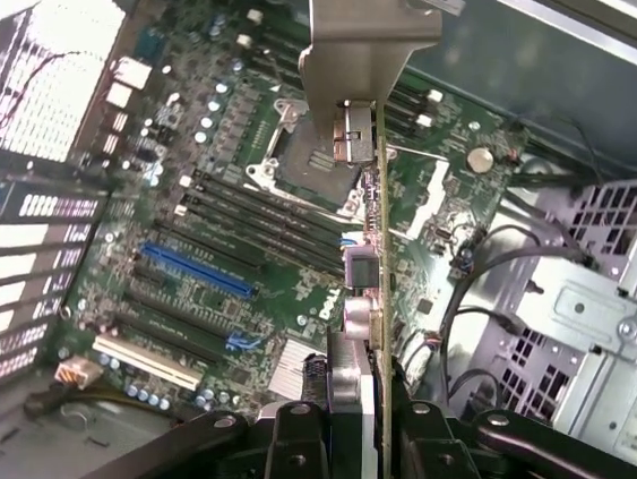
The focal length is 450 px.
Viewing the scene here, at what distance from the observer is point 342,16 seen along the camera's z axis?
0.290 feet

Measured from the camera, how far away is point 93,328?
358mm

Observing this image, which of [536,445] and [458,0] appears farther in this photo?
[458,0]

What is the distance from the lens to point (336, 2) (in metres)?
0.09

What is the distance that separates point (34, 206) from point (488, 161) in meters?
0.32

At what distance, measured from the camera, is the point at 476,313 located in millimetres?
362

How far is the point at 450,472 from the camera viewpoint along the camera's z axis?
0.254 feet

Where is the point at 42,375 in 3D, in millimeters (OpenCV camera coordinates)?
(-215, 106, 350)

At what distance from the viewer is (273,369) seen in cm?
35.6

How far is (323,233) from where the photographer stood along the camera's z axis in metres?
0.35

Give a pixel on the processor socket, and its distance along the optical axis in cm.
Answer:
(312, 156), 34.9 cm

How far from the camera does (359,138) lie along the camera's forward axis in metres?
0.12

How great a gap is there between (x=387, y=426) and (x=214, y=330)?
0.27 metres

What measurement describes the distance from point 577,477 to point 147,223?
0.34 metres

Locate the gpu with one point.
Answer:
(381,258)

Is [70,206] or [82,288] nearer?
[70,206]

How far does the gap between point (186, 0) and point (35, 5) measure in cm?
13.7

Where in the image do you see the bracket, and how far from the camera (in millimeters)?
[362, 43], 91 millimeters

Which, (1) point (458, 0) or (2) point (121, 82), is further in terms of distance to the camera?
(2) point (121, 82)

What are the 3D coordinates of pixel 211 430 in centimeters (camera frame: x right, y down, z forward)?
(-2.3, 4.1, 9.6)
